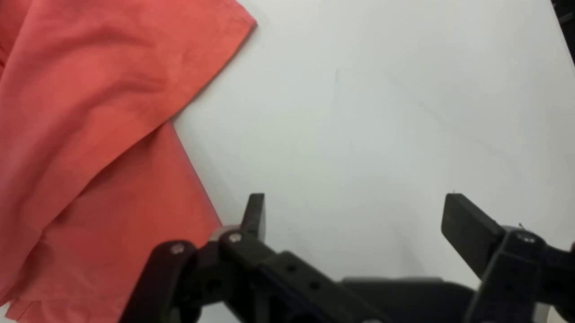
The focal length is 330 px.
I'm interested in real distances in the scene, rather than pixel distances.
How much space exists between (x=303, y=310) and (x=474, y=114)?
26.8 cm

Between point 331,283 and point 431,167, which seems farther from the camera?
point 431,167

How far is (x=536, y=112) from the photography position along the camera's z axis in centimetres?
28.1

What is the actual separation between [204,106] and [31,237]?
0.201 meters

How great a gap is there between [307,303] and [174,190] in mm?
253

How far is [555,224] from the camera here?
313mm

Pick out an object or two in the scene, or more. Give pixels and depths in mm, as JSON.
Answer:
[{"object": "crumpled red cloth", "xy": [112, 135], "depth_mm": 292}]

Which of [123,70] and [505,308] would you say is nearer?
[505,308]

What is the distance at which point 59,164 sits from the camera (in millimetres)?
289

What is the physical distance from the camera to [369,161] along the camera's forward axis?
302 mm

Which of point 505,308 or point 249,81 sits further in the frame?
point 249,81

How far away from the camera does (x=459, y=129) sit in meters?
0.288

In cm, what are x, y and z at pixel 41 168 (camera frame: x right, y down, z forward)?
(-21.6, 0.5, 28.8)

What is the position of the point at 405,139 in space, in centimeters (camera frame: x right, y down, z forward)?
(10.4, -2.0, 29.4)

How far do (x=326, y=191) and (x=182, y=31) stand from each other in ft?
0.631

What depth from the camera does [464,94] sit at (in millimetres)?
278

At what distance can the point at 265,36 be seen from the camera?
10.96 inches

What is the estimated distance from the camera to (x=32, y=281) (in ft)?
1.133
